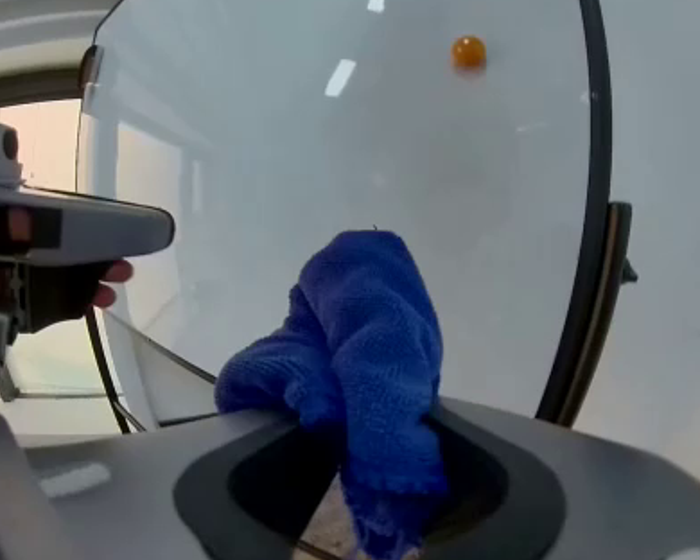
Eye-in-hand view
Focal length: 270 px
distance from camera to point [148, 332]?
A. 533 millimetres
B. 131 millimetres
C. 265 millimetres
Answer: A
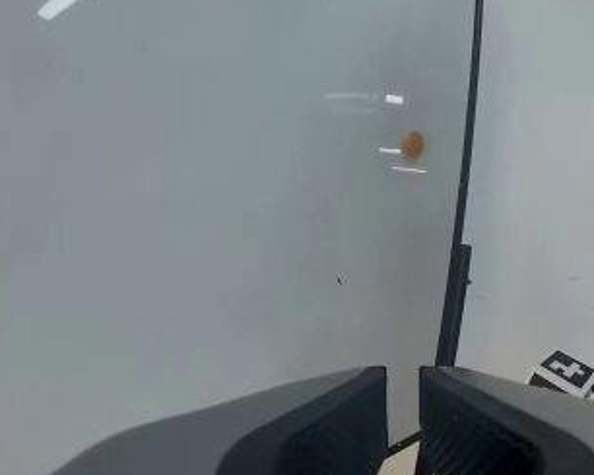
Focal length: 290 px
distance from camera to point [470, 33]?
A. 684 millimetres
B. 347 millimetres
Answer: B
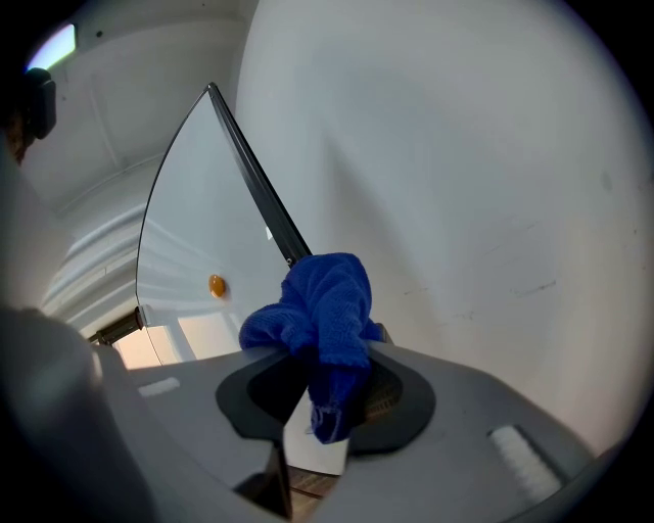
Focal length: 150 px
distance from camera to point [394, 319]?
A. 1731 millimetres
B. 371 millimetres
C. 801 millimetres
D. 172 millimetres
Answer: B
